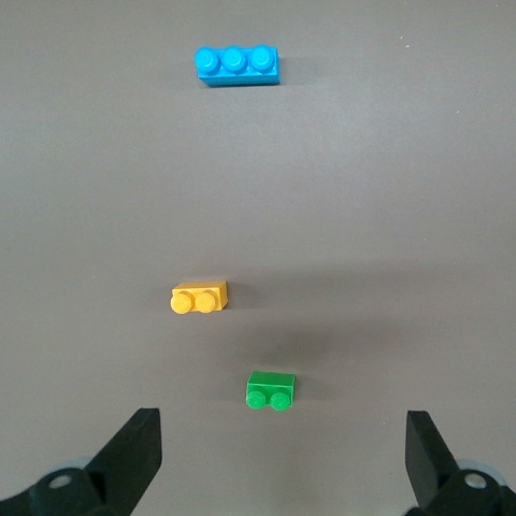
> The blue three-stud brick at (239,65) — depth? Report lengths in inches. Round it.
19 inches
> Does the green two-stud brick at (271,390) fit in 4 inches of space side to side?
Yes
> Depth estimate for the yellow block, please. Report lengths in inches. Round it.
21 inches
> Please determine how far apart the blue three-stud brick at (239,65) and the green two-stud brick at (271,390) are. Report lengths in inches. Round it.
16 inches
